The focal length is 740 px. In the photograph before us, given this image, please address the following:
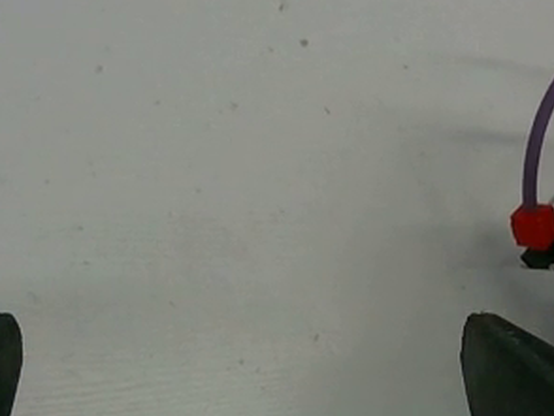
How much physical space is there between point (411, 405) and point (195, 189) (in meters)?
0.163

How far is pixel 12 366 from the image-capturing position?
146 mm

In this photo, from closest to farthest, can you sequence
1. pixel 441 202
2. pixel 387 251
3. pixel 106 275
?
pixel 106 275, pixel 387 251, pixel 441 202

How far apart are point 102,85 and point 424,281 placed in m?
0.209

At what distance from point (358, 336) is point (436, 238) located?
0.085m

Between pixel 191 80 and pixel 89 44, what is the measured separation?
0.058 m

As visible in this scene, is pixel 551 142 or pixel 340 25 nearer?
pixel 340 25

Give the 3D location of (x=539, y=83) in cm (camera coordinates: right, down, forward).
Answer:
(18.8, -8.8, 52.9)

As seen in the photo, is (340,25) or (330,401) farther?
(340,25)

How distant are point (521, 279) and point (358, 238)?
0.112 metres

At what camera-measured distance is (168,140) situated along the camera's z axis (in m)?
0.394

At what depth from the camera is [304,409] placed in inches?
14.25

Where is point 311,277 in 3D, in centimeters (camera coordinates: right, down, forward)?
(1.9, 3.8, 39.4)

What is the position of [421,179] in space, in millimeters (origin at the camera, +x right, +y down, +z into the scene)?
(88, -17, 451)

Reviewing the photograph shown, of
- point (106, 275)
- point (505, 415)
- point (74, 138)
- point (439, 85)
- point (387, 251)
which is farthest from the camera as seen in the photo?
point (439, 85)

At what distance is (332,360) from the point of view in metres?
0.380

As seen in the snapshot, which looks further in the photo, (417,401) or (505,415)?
(417,401)

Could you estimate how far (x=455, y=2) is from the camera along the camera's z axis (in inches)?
20.74

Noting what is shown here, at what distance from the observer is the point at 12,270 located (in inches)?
13.19

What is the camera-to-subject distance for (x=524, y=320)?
43.8 centimetres

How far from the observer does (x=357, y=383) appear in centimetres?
37.9

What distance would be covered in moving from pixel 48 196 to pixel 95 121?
0.050m

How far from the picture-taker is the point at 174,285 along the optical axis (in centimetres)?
36.2
